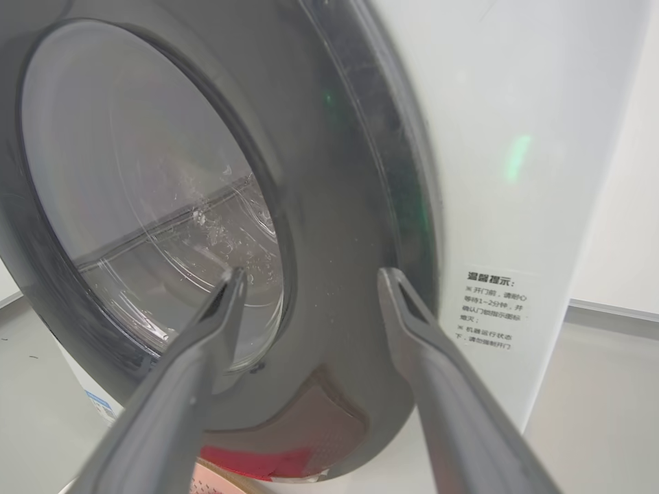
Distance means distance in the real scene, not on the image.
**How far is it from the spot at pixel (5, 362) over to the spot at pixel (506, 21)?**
Somewhere around 1072 millimetres.

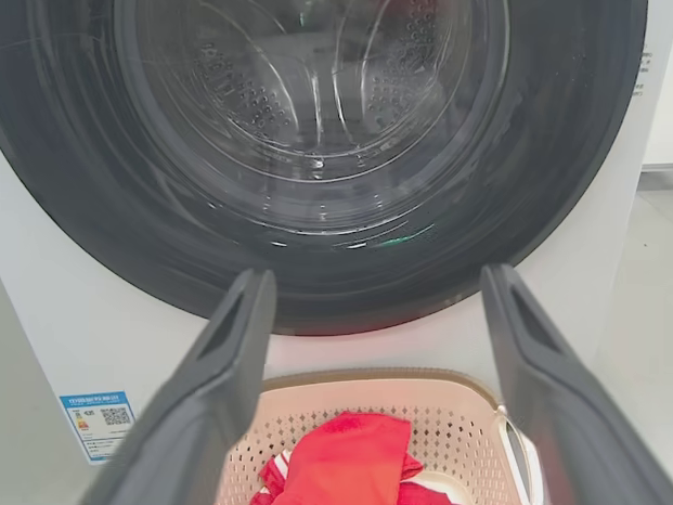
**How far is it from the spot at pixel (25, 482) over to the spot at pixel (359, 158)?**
Somewhere around 526 millimetres.

